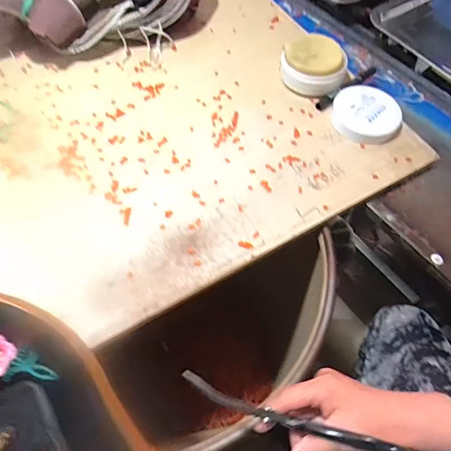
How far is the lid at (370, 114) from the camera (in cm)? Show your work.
Edge pixels: (329, 115), (402, 115)
Real size ≈ 11.3 cm
Size in the image = 402 - 329 = 73 px
Focal length ≈ 380 px
Distance from the camera = focal length · real size / size in the image = 380 · 11.3 / 73 = 58.8 cm
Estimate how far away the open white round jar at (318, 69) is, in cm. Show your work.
Edge pixels: (280, 64), (347, 64)
Real size ≈ 11.0 cm
Size in the image = 347 - 280 = 67 px
Distance from the camera = focal length · real size / size in the image = 380 · 11.0 / 67 = 62.4 cm
